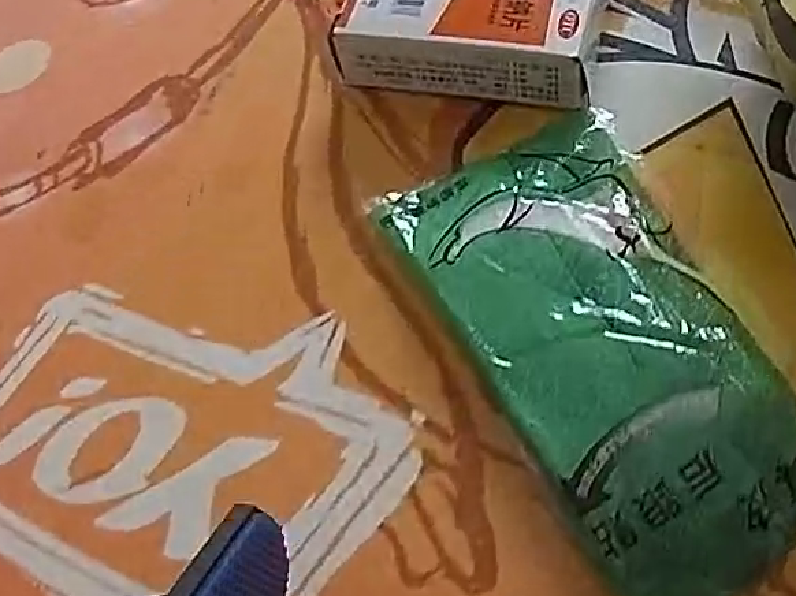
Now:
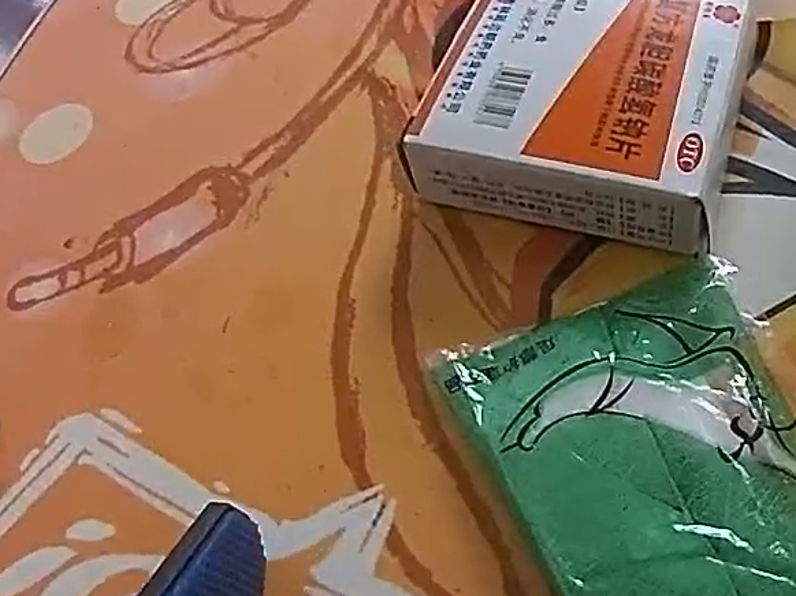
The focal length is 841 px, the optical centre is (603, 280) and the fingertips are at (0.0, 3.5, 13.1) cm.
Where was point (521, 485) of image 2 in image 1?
[449, 291]
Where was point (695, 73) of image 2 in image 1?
out of view
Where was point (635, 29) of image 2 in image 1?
out of view
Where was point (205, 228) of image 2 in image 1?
[163, 126]
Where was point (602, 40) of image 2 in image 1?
out of view
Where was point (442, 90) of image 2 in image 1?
out of view
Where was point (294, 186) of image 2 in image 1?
[238, 83]
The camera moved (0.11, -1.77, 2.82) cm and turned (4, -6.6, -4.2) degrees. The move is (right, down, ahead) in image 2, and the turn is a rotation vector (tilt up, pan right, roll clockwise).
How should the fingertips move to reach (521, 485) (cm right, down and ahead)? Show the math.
Match in image 1: (449, 291)
Lens distortion: small
Corrected for the turn = (449, 291) rotated by (-4, 6.6, 4.2) degrees = (545, 342)
Parallax in y = 342 − 485 = -143 px
Pixels from centre = 342 − 280 = 62 px
Depth = (focal length × move down − pixels from centre × move ahead) ÷ parallax = (841 × (-1.77) − 62 × 2.82) ÷ (-143) = (-1488.57 − 174.84) ÷ (-143) = -1663.41 ÷ (-143) = 11.6 cm
Right of the camera = (x − centre x) × depth ÷ focal length = (521 − 603) × 11.6 ÷ 841 = -1.1 cm
Down from the camera = (y − centre y) × depth ÷ focal length = (485 − 280) × 11.6 ÷ 841 = 2.8 cm
Offset = (right, down, depth) − fingertips = (-1.1, 2.8, 11.6) − (0.0, 3.5, 13.1) = (-1.1, -0.7, -1.5) cm
If I closed now, would that point be between the fingertips? yes
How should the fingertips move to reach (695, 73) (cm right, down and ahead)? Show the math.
Match in image 1: out of view, so can't triangulate
Depth ≈ 13.6 cm
Right of the camera = (x − centre x) × depth ÷ focal length = (695 − 603) × 13.6 ÷ 841 = 1.5 cm
Down from the camera = (y − centre y) × depth ÷ focal length = (73 − 280) × 13.6 ÷ 841 = -3.3 cm
Offset = (right, down, depth) − fingertips = (1.5, -3.3, 13.6) − (0.0, 3.5, 13.1) = (1.5, -6.8, 0.5) cm
If I closed now, would that point be between the fingertips? no
